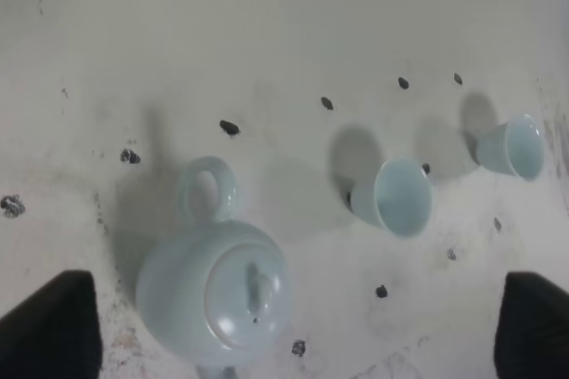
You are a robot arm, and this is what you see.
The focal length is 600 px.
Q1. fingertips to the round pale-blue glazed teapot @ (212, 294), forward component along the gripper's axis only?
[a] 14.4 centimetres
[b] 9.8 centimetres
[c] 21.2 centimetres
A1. a

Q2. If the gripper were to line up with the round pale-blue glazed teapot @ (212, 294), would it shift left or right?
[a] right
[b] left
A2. b

